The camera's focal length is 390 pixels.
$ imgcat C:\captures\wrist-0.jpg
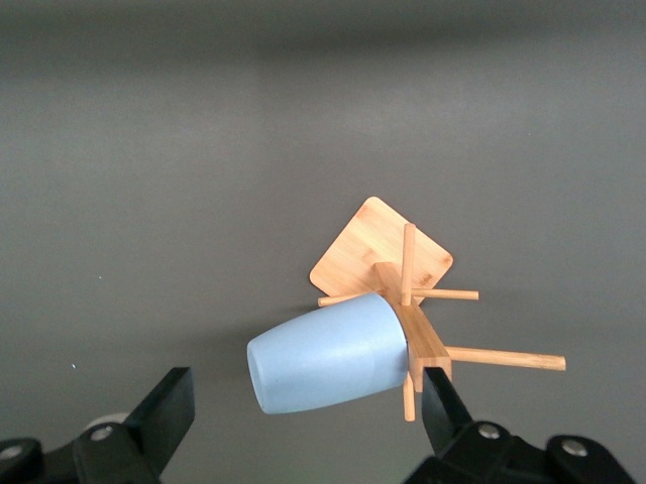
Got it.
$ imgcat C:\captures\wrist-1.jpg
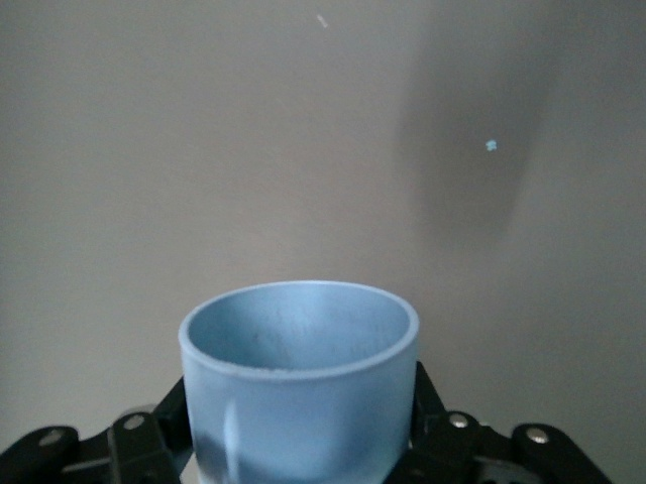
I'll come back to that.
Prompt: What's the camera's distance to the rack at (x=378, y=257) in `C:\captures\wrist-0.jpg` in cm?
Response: I'd say 57.6 centimetres.

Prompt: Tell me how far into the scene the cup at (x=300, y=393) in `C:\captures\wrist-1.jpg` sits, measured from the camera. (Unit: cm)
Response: Somewhere near 9.5 centimetres.

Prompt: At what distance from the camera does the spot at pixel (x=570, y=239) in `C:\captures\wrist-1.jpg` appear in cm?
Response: Around 30.0 centimetres.

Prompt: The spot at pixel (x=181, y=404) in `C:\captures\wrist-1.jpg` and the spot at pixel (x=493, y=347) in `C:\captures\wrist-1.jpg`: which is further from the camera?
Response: Farther: the spot at pixel (x=493, y=347) in `C:\captures\wrist-1.jpg`

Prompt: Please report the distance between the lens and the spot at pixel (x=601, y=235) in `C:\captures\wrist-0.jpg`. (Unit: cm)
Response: 57.1 centimetres from the camera.

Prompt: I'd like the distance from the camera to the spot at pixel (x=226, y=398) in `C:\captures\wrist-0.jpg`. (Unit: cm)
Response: Approximately 62.5 centimetres.

